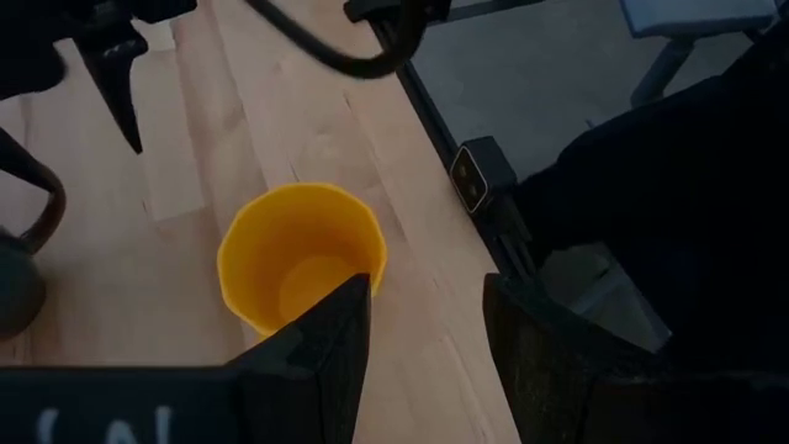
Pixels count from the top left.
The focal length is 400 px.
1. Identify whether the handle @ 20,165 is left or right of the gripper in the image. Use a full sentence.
Relative to the end effector, the handle @ 20,165 falls on the left.
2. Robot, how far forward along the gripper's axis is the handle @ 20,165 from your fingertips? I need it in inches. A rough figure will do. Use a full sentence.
The axial distance from the jaws to the handle @ 20,165 is 5 in.
